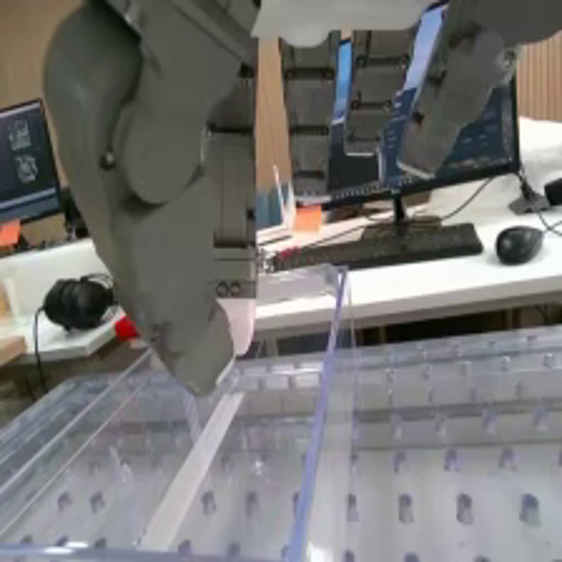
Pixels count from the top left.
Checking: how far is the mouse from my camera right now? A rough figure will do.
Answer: 550 mm
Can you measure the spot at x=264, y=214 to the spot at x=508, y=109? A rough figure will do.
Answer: 1766 mm
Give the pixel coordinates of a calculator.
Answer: Not visible
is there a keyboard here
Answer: Yes
